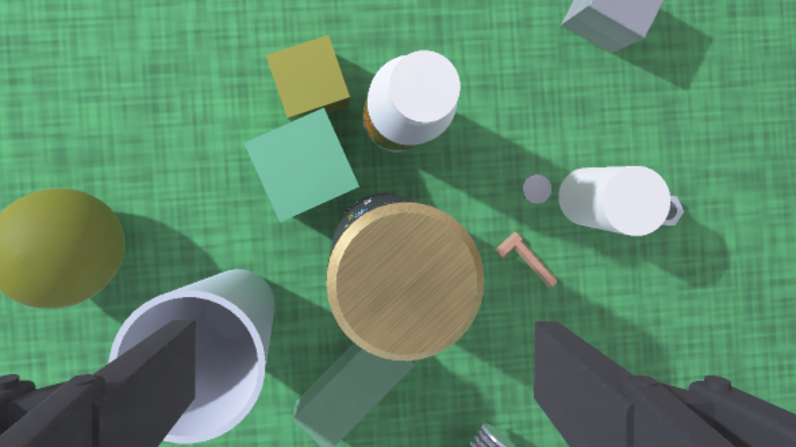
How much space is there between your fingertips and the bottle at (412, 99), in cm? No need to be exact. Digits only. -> 11
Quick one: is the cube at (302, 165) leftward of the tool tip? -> Yes
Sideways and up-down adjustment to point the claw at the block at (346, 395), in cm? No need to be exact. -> left by 1 and down by 8
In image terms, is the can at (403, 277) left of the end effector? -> No
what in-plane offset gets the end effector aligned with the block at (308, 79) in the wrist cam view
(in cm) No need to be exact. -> left by 3 and up by 11
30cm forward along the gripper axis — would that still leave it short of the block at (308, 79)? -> No
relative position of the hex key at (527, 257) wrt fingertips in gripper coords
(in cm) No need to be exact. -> right by 10, up by 0 and forward by 17
